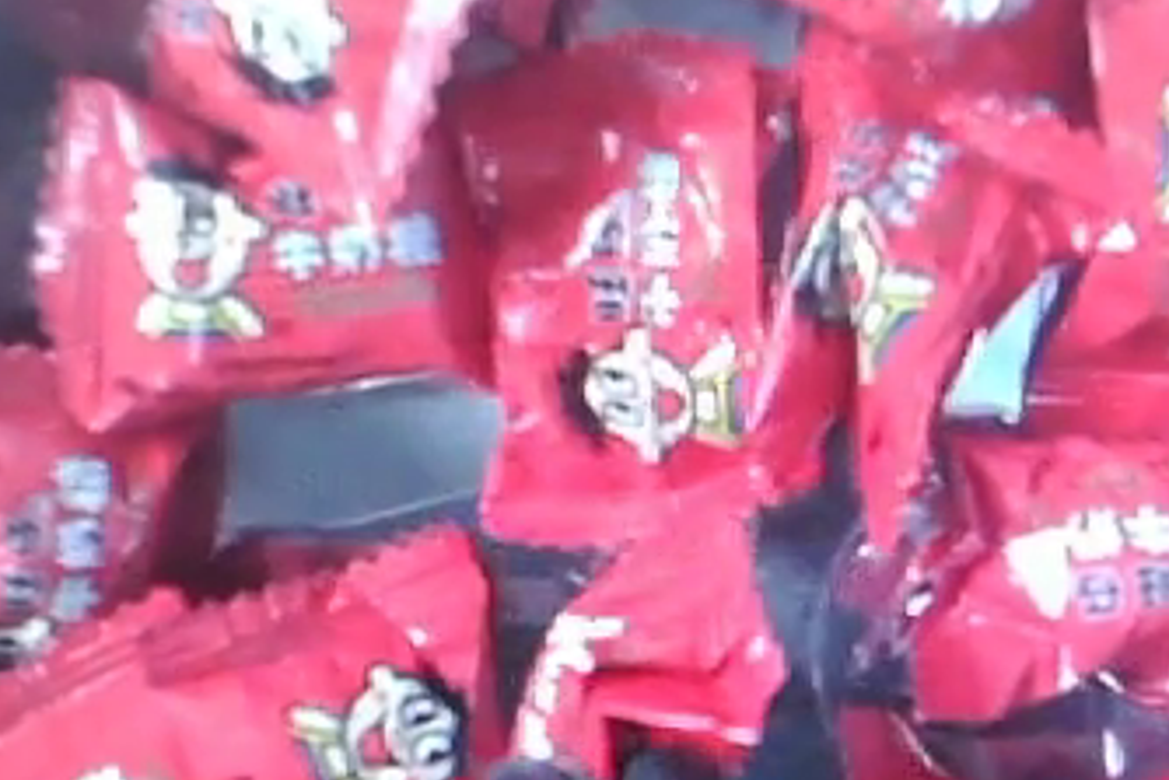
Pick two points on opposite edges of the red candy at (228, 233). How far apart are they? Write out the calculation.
Physical size ≈ 3.6 cm
Opposite edges: (37, 261), (464, 200)
Size in the image = √((464 - 37)² + (261 - 200)²) = 431 px
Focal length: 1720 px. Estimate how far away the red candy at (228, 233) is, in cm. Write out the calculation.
Distance = focal length · physical size / size in the image = 1720 · 3.6 / 431 = 14.4 cm
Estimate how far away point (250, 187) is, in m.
0.144
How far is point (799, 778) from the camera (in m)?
0.162
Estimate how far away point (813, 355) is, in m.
0.139
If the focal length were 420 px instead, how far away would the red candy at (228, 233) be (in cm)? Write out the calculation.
Distance = focal length · physical size / size in the image = 420 · 3.6 / 431 = 3.5 cm
